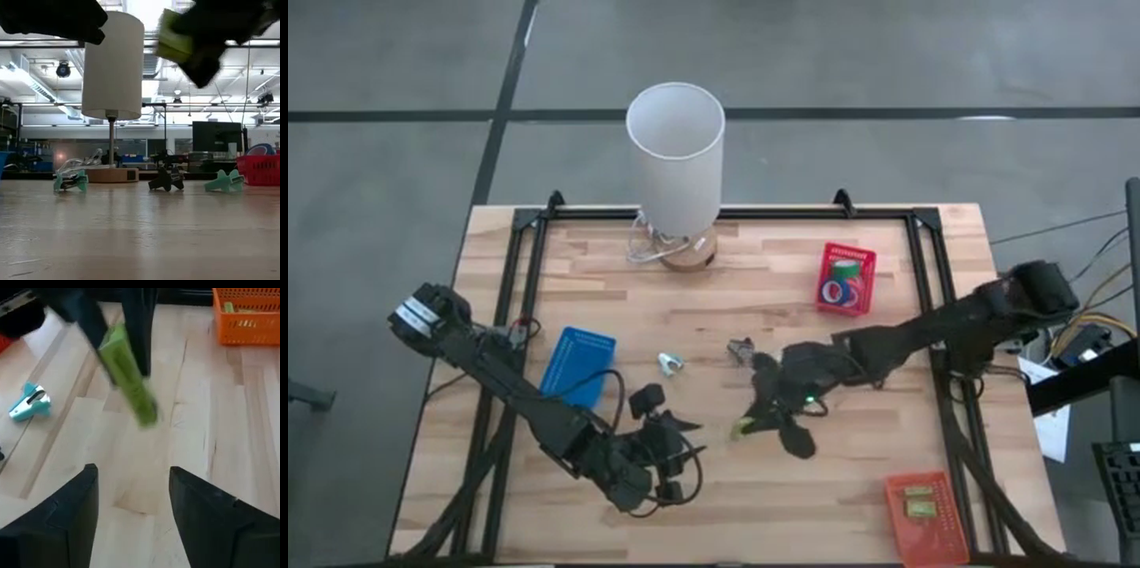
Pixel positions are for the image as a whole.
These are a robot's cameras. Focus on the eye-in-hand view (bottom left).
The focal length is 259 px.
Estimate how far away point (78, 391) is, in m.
0.37
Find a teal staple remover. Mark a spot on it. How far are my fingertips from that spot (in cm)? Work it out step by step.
Where the fingertips would meet: at (135, 476), depth ≈ 11.0 cm
Teal staple remover: at (30, 405), depth ≈ 32.7 cm
Forward = object depth - fingertip depth = 32.7 - 11.0 = 21.7 cm
Right of the fingertips ≈ -11.3 cm
Down from the fingertips ≈ -5.3 cm
Distance = √(forward² + right² + down²) = √(21.7² + (-11.3)² + (-5.3)²) = 25.0 cm
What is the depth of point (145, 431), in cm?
31.4
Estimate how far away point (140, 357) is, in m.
0.14
